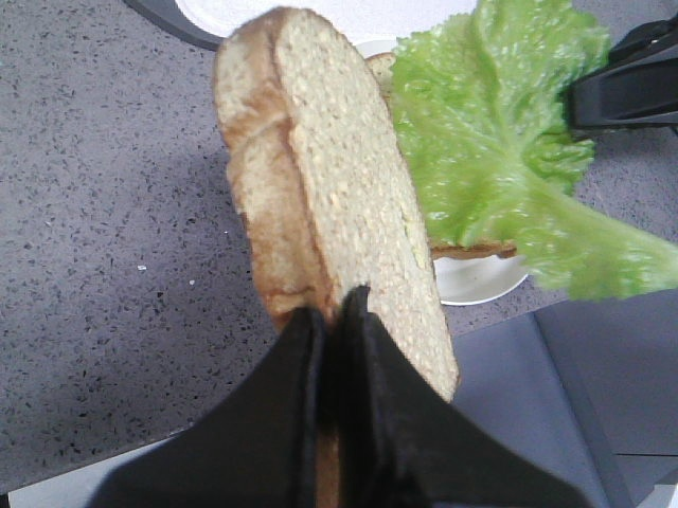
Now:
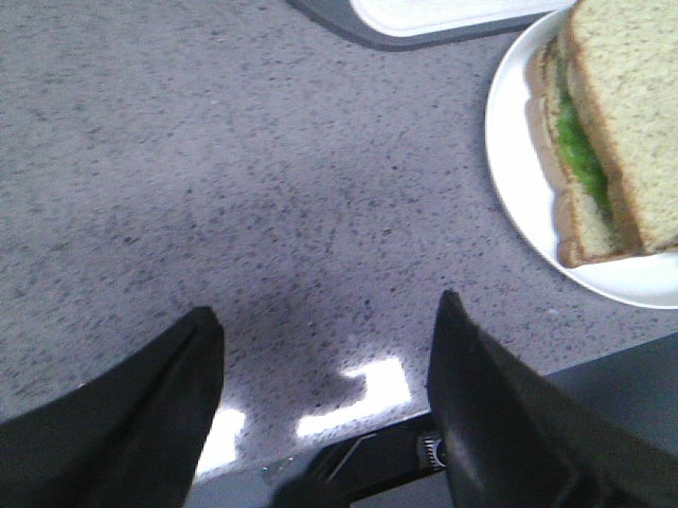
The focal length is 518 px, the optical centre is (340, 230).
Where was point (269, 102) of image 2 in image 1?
[69, 73]
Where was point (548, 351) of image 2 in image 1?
hidden
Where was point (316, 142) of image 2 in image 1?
[120, 121]
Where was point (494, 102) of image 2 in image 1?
hidden
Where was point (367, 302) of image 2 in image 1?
[162, 290]
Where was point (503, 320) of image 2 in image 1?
hidden
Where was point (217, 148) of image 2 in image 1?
out of view
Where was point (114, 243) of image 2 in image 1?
out of view
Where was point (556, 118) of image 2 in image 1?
hidden
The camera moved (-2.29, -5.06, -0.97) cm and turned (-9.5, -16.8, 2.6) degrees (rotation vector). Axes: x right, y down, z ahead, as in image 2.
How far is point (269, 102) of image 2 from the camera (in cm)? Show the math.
Same point in image 1: (69, 73)
Lens distortion: small
With the camera's turn undone = (69, 73) rotated by (9.5, 16.8, -2.6) degrees = (223, 4)
Shift in y = 4 − 102 = -98 px
Pixels from centre = 4 − 230 = -226 px
Depth = (focal length × move down − pixels from centre × move ahead) / shift = (518 × (-5.06) − (-226) × (-0.97)) / (-98) = (-2621.08 − 219.22) / (-98) = -2840.3 / (-98) = 29.0 cm
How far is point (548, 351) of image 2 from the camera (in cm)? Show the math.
Same point in image 1: hidden, so can't triangulate
Estimated depth ≈ 28.5 cm
